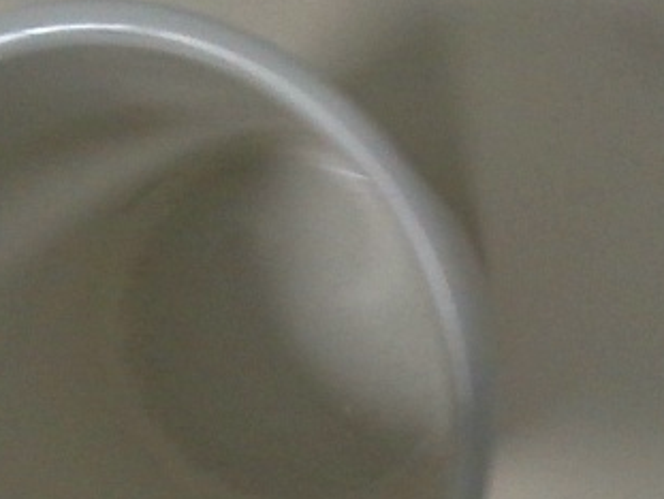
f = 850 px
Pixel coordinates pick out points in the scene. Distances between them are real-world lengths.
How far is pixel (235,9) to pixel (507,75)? About 6.0 cm.
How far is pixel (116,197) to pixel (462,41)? About 7.8 cm.
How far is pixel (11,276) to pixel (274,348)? About 6.0 cm.
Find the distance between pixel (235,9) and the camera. About 19.1 cm.
